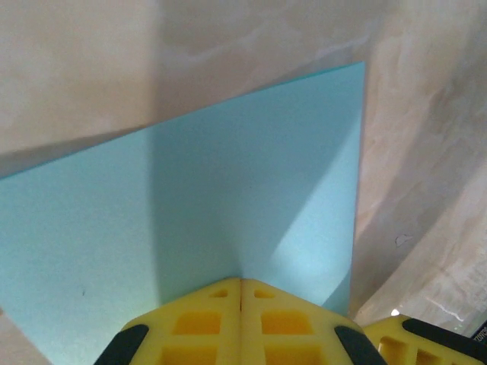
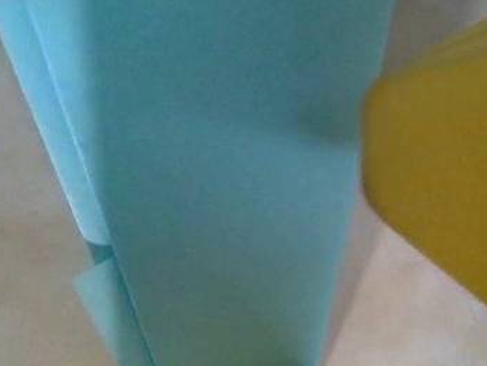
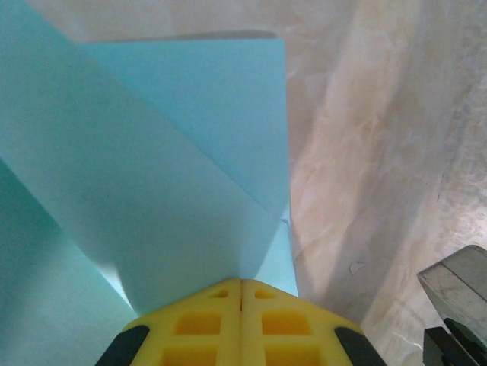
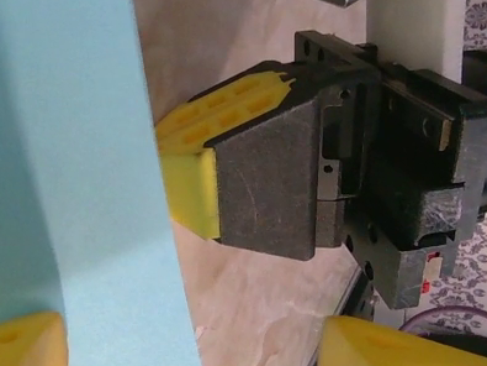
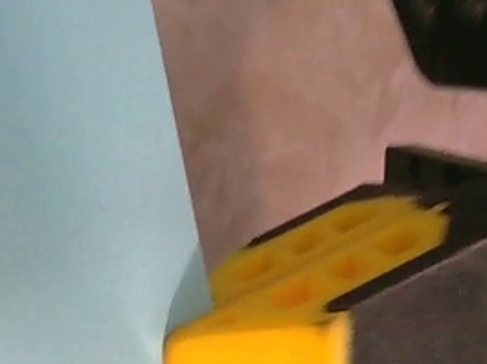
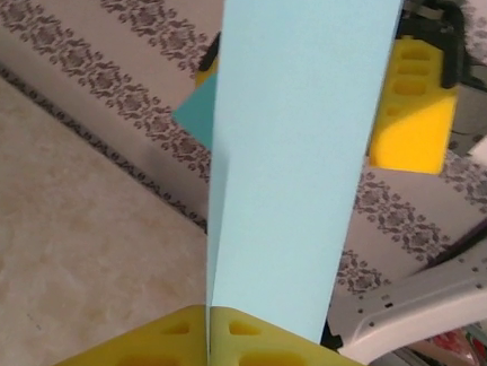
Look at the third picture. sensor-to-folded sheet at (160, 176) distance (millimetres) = 68
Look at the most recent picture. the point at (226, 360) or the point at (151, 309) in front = point at (226, 360)
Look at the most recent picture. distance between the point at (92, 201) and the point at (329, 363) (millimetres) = 585
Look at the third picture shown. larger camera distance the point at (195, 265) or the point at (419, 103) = point at (419, 103)
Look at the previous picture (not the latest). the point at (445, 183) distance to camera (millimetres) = 182
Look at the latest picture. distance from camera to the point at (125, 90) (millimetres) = 731
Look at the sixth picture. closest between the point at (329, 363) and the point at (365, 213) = point at (329, 363)
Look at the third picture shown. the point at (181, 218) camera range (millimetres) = 74
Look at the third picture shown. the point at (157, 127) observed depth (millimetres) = 66
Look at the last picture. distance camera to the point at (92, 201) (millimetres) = 611
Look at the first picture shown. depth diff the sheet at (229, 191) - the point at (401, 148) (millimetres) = -38
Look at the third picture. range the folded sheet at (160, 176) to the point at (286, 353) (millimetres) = 46
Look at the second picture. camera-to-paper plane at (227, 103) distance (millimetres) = 71
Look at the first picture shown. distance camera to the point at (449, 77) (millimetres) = 116
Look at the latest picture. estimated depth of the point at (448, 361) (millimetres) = 1001
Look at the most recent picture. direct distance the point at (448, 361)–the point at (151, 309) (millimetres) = 752
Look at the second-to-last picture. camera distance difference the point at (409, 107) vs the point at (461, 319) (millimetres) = 172
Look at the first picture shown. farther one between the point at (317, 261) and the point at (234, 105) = point at (317, 261)
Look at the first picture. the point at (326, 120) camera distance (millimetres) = 87
